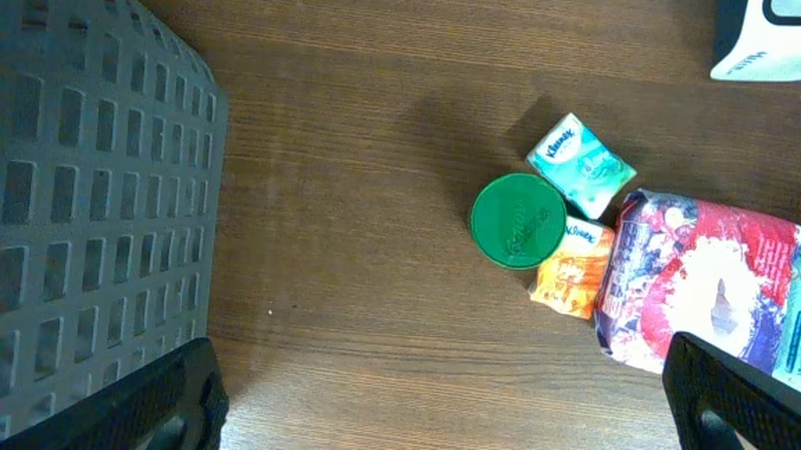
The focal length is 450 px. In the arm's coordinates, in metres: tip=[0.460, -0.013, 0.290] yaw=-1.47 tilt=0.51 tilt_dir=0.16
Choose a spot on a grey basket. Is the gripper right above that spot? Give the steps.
Grey basket: pixel (115, 104)
Spot straight below the gripper: (455, 256)
Error right in the image ≈ -0.190 m
Error up in the image ≈ 0.093 m
Image right, in the arm's axes = (cos(yaw), sin(yaw)) = (cos(-1.47), sin(-1.47)) = (0.101, -0.995)
Image up, in the arm's axes = (-sin(yaw), cos(yaw)) = (0.995, 0.101)
Move = error right * image right + error up * image up = -0.190 * (0.101, -0.995) + 0.093 * (0.995, 0.101) = (0.073, 0.198) m
New position = tip + move = (0.460, -0.013) + (0.073, 0.198) = (0.533, 0.185) m
Length of the move = sqrt(0.073^2 + 0.198^2) = 0.211 m
Lined up (within 0.02 m)? 0.211 >= 0.02, so no
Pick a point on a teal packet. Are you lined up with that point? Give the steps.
Teal packet: pixel (572, 159)
Spot straight below the gripper: (455, 256)
Error right in the image ≈ 0.093 m
Error up in the image ≈ 0.082 m
Image right, in the arm's axes = (cos(yaw), sin(yaw)) = (cos(-1.47), sin(-1.47)) = (0.101, -0.995)
Image up, in the arm's axes = (-sin(yaw), cos(yaw)) = (0.995, 0.101)
Move = error right * image right + error up * image up = 0.093 * (0.101, -0.995) + 0.082 * (0.995, 0.101) = (0.091, -0.084) m
New position = tip + move = (0.460, -0.013) + (0.091, -0.084) = (0.551, -0.097) m
Length of the move = sqrt(0.091^2 + (-0.084)^2) = 0.124 m
Lined up (within 0.02 m)? 0.124 >= 0.02, so no
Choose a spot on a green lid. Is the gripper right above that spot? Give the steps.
Green lid: pixel (519, 214)
Spot straight below the gripper: (455, 256)
Error right in the image ≈ 0.044 m
Error up in the image ≈ 0.036 m
Image right, in the arm's axes = (cos(yaw), sin(yaw)) = (cos(-1.47), sin(-1.47)) = (0.101, -0.995)
Image up, in the arm's axes = (-sin(yaw), cos(yaw)) = (0.995, 0.101)
Move = error right * image right + error up * image up = 0.044 * (0.101, -0.995) + 0.036 * (0.995, 0.101) = (0.040, -0.040) m
New position = tip + move = (0.460, -0.013) + (0.040, -0.040) = (0.500, -0.053) m
Length of the move = sqrt(0.040^2 + (-0.040)^2) = 0.057 m
Lined up (within 0.02 m)? 0.057 >= 0.02, so no
